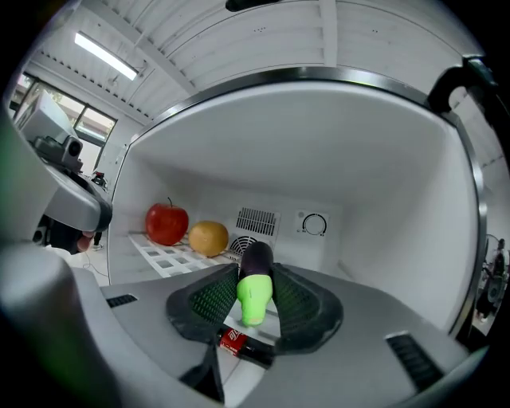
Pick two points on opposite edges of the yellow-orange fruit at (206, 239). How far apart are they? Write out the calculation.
Physical size: about 6.4 cm
Endpoints: (188, 239), (228, 239)
Size in the image = 228 - 188 = 40 px
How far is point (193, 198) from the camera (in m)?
0.29
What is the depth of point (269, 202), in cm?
25.1
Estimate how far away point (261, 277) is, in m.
0.10
